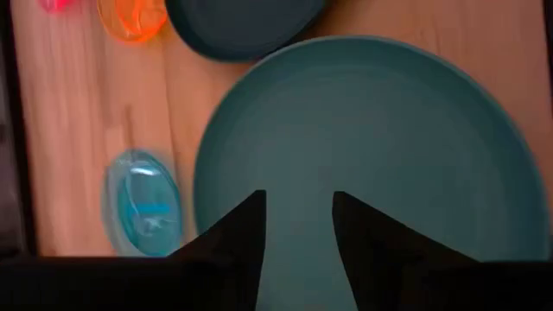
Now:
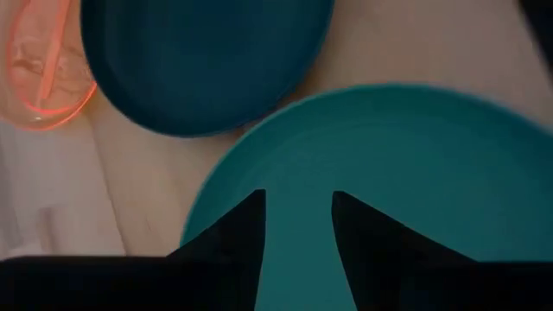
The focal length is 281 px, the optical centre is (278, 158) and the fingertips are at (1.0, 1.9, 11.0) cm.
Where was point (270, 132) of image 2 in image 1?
[273, 67]
